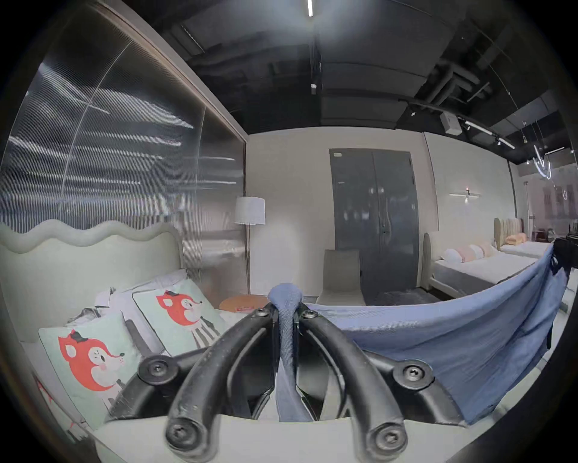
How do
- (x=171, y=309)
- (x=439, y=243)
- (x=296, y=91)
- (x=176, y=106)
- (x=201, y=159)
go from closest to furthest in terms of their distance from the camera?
(x=171, y=309) < (x=176, y=106) < (x=201, y=159) < (x=439, y=243) < (x=296, y=91)

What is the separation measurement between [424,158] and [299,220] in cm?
251.7

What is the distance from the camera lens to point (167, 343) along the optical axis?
0.49 metres

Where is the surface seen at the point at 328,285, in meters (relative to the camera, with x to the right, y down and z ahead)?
(0.396, 0.550, 1.636)

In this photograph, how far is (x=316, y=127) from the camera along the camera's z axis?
8.153ft

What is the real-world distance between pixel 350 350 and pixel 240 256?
2.41 meters

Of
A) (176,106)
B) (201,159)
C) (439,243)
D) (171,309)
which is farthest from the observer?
(439,243)

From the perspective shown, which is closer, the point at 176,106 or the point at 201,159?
the point at 176,106

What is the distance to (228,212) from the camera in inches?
83.67

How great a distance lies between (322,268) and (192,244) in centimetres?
180.6

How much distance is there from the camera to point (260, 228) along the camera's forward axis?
101.84 inches

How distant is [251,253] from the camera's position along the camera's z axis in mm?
2589

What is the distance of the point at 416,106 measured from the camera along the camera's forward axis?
218.8cm

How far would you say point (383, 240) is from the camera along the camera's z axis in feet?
7.83

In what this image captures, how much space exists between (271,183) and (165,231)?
1838 millimetres

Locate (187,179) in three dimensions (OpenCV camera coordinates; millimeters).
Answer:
(-933, -469, 1343)

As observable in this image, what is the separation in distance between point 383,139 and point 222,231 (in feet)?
9.42

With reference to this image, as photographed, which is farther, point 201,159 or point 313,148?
point 313,148

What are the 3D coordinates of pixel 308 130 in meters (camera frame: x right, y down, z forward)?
(0.307, -1.658, 2.506)

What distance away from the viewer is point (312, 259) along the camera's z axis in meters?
2.51

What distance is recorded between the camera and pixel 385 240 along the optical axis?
7.821 feet

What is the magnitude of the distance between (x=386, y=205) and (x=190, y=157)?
104.64 inches
